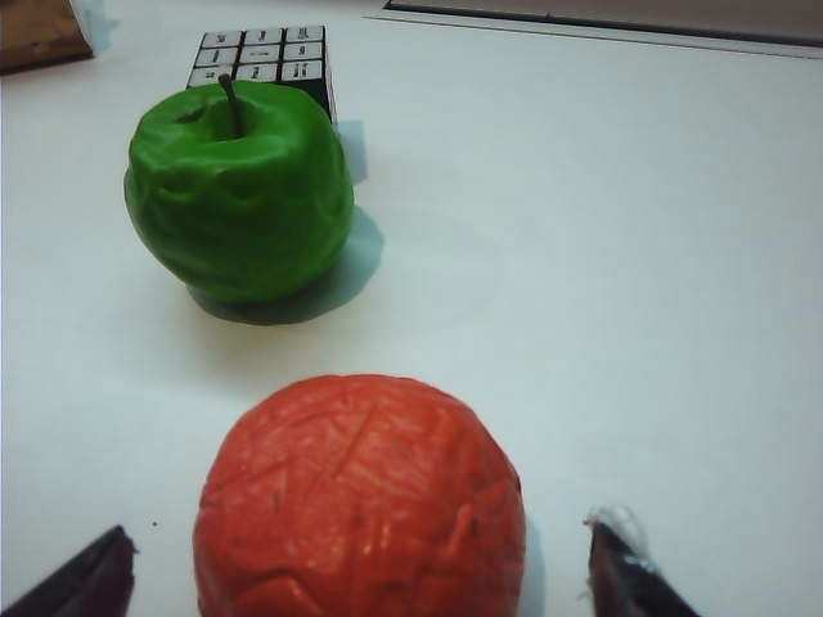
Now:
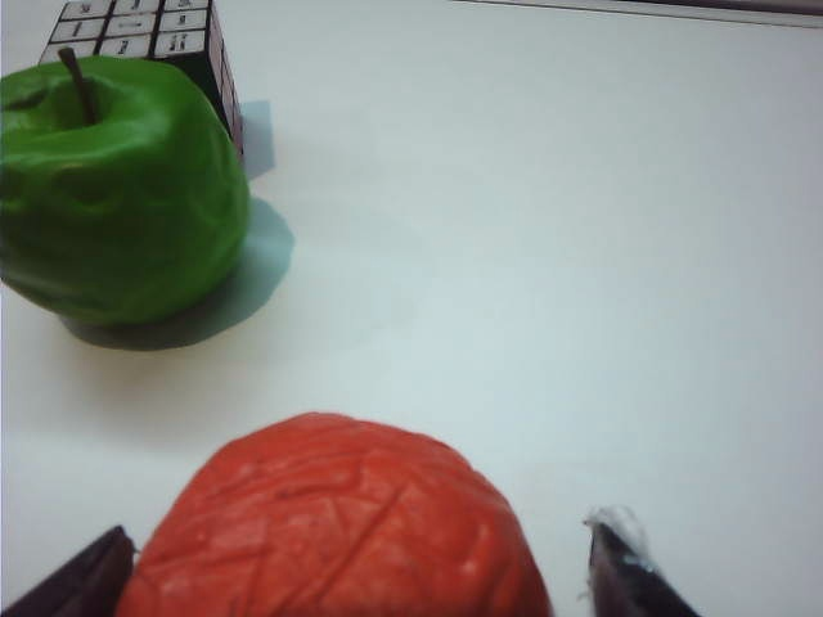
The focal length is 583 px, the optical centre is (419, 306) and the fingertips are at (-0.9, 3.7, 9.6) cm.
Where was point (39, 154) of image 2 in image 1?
[205, 158]
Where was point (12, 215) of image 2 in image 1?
[180, 205]
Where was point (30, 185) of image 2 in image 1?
[197, 182]
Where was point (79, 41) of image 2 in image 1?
[218, 66]
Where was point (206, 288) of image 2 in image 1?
[316, 275]
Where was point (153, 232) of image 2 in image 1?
[285, 225]
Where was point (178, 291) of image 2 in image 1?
[296, 275]
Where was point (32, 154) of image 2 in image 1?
[200, 158]
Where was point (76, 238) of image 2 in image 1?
[227, 226]
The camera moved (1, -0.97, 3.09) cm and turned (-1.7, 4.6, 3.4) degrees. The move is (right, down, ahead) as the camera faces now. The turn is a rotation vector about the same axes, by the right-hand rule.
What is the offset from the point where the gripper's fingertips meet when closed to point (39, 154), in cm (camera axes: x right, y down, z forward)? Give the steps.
Same point in image 1: (205, 158)
Lens distortion: small
Corrected for the turn = (205, 158) rotated by (1.7, -4.6, -3.4) degrees = (139, 149)
Parallax in x = 139 - 39 = 100 px
Pixels from centre = 139 - 419 = -280 px
Depth = (focal length · move right - pixels from centre · move ahead) / parallax = (583 · 1 - (-280) · 3.09) / 100 = (583 - (-865.2)) / 100 = 1448.2 / 100 = 14.5 cm
Right of the camera = (x - centre x) · depth / focal length = (39 - 419) · 14.5 / 583 = -9.5 cm
Down from the camera = (y - centre y) · depth / focal length = (154 - 306) · 14.5 / 583 = -3.8 cm
Offset = (right, down, depth) - fingertips = (-9.5, -3.8, 14.5) - (-0.9, 3.7, 9.6) = (-8.6, -7.5, 4.9) cm
Between the fingers? no
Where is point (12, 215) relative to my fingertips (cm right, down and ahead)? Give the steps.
Same point in image 1: (180, 205)
Lens distortion: small
Corrected for the turn = (180, 205) rotated by (1.7, -4.6, -3.4) degrees = (115, 199)
Parallax in x = 115 - 12 = 103 px
Pixels from centre = 115 - 419 = -304 px
Depth = (focal length · move right - pixels from centre · move ahead) / parallax = (583 · 1 - (-304) · 3.09) / 103 = (583 - (-939.36)) / 103 = 1522.36 / 103 = 14.8 cm
Right of the camera = (x - centre x) · depth / focal length = (12 - 419) · 14.8 / 583 = -10.3 cm
Down from the camera = (y - centre y) · depth / focal length = (215 - 306) · 14.8 / 583 = -2.3 cm
Offset = (right, down, depth) - fingertips = (-10.3, -2.3, 14.8) - (-0.9, 3.7, 9.6) = (-9.4, -6.0, 5.2) cm
Between the fingers? no
